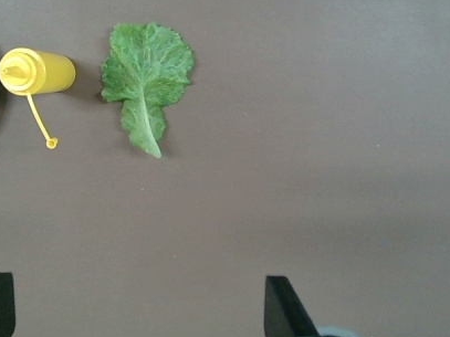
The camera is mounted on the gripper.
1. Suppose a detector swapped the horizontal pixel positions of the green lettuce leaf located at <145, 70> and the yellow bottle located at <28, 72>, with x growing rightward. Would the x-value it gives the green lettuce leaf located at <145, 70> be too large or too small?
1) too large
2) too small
2) too small
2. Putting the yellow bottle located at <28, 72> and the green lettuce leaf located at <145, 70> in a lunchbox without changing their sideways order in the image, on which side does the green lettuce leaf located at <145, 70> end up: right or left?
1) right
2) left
1) right
